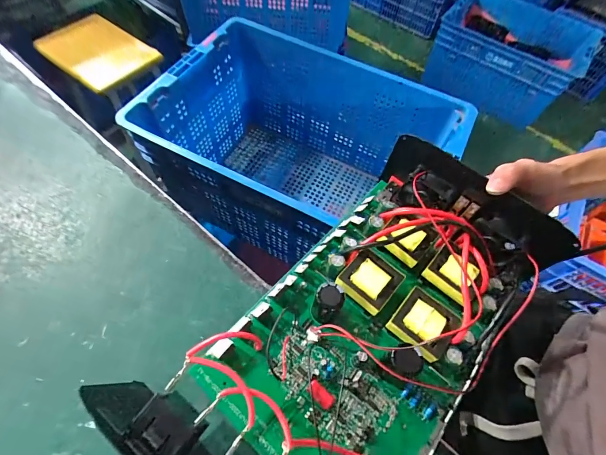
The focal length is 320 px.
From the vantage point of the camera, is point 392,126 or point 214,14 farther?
point 214,14

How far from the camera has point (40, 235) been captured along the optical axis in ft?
1.039

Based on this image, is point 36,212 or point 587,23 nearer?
point 36,212

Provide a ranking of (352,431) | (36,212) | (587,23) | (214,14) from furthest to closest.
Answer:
(587,23)
(214,14)
(36,212)
(352,431)

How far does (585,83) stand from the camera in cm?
143.6

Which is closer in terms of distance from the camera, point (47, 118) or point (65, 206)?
point (65, 206)

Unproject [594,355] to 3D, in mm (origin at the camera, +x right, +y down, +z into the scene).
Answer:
(324, 142, 353)

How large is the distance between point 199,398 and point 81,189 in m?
0.253

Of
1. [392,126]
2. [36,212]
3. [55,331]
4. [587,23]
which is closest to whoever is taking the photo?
[55,331]

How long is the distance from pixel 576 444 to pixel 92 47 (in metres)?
1.273

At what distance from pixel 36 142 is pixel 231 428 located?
1.245ft

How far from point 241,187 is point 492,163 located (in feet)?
5.269

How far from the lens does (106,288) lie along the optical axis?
29.3 centimetres

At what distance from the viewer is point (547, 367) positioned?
37.5 centimetres

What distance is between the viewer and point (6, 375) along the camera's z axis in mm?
255

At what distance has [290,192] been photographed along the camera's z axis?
2.977ft

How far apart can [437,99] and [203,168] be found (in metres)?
0.503

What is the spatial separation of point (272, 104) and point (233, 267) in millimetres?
709

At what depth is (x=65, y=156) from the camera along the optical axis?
0.362 meters

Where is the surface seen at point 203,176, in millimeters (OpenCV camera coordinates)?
(-186, -96, 596)

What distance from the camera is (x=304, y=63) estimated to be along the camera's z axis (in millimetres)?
755

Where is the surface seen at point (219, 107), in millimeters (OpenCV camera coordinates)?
(-208, -302, 798)

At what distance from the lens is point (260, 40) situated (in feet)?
2.431
